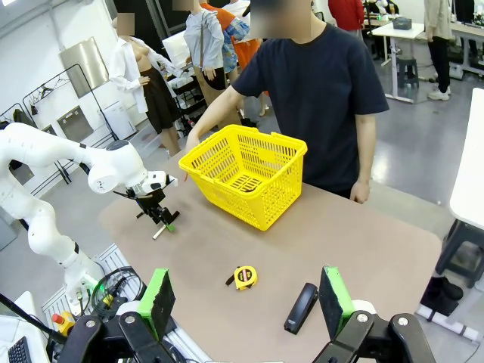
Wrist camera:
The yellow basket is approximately 14 inches in width.
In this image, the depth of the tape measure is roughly 27 inches.
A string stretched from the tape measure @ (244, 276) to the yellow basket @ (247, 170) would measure 18 inches.
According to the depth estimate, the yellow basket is 41 inches from the camera.
